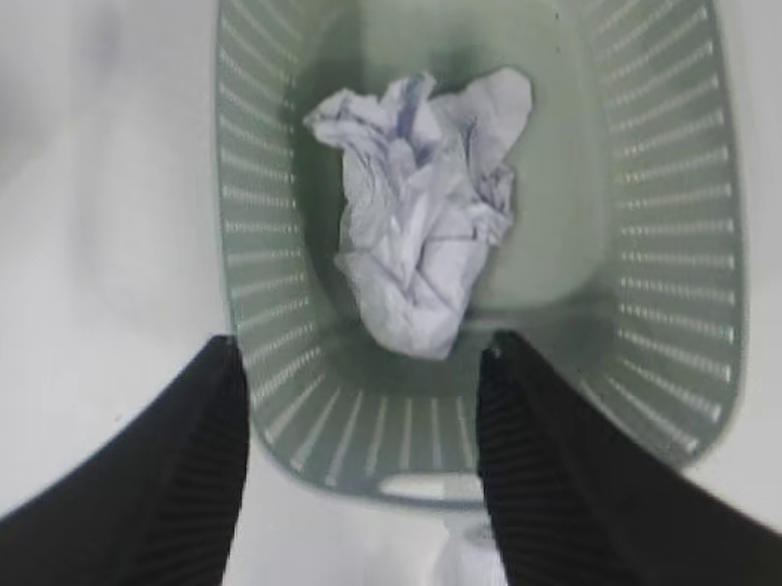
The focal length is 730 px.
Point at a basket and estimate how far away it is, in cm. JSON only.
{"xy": [260, 245], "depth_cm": 25.9}
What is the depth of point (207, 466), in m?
0.089
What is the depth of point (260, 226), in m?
0.262
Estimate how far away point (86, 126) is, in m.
0.324
